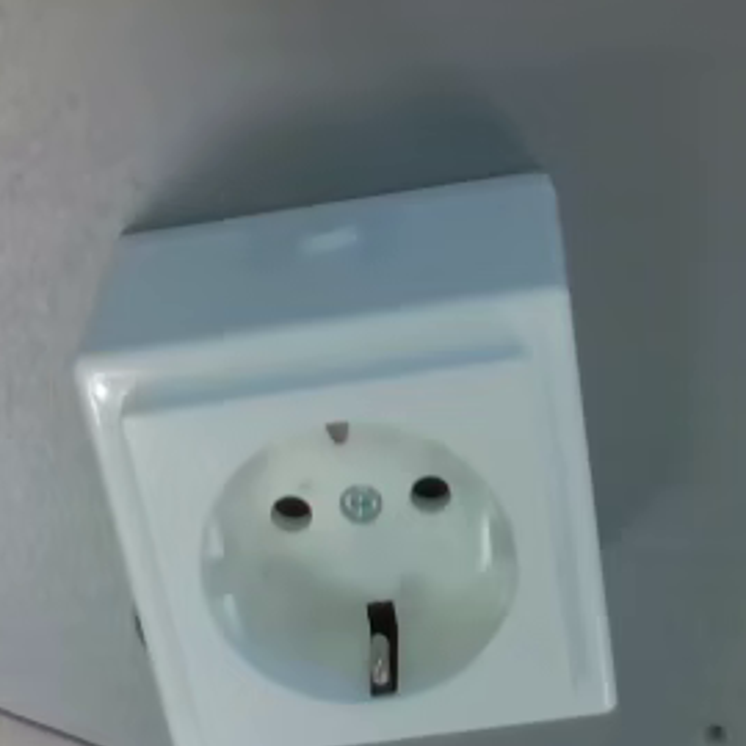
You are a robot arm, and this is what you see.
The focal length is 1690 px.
The real width of the white socket seen at <330, 393> is roughly 5.9 cm.
The white socket seen at <330, 393> has a depth from the camera of 20.1 cm.
